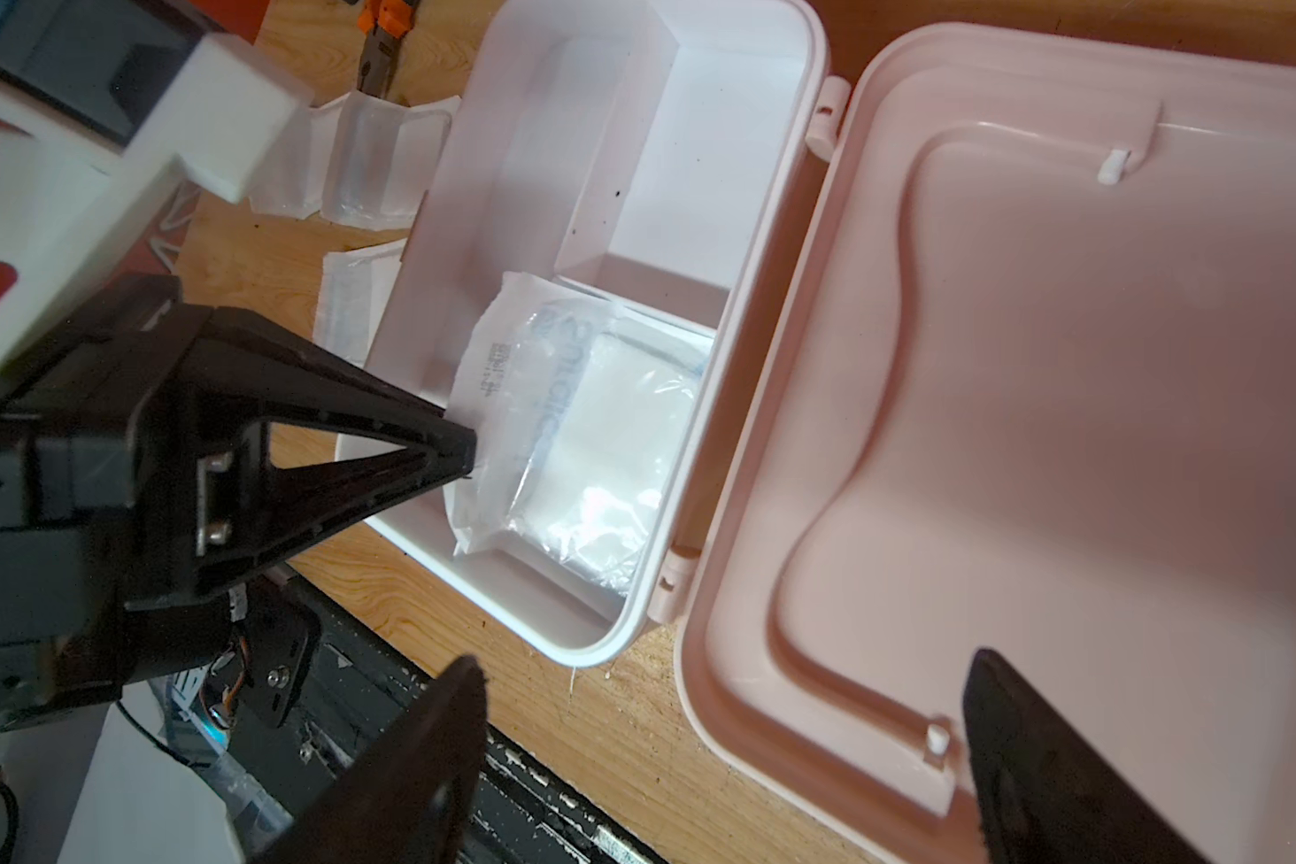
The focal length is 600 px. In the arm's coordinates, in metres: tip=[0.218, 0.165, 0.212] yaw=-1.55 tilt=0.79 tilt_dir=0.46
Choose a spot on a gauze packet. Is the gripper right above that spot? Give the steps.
Gauze packet: pixel (606, 416)
Going straight down, the gripper lands at: (862, 597)
Offset right in the image ≈ -0.092 m
Offset up in the image ≈ 0.057 m
Image right, in the arm's axes = (cos(yaw), sin(yaw)) = (cos(-1.55), sin(-1.55)) = (0.021, -1.000)
Image up, in the arm's axes = (-sin(yaw), cos(yaw)) = (1.000, 0.021)
Move = offset right × image right + offset up × image up = -0.092 × (0.021, -1.000) + 0.057 × (1.000, 0.021) = (0.055, 0.093) m
Goal = tip + move = (0.218, 0.165) + (0.055, 0.093) = (0.273, 0.258) m
Length of the move = √(0.055² + 0.093²) = 0.108 m
Lined up (within 0.02 m)? 0.108 ≥ 0.02, so no
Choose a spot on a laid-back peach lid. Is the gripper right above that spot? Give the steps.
Laid-back peach lid: pixel (1094, 381)
Going straight down, the gripper lands at: (862, 597)
Offset right in the image ≈ 0.070 m
Offset up in the image ≈ 0.060 m
Image right, in the arm's axes = (cos(yaw), sin(yaw)) = (cos(-1.55), sin(-1.55)) = (0.021, -1.000)
Image up, in the arm's axes = (-sin(yaw), cos(yaw)) = (1.000, 0.021)
Move = offset right × image right + offset up × image up = 0.070 × (0.021, -1.000) + 0.060 × (1.000, 0.021) = (0.061, -0.069) m
Goal = tip + move = (0.218, 0.165) + (0.061, -0.069) = (0.279, 0.096) m
Length of the move = √(0.061² + (-0.069)²) = 0.092 m
Lined up (within 0.02 m)? 0.092 ≥ 0.02, so no
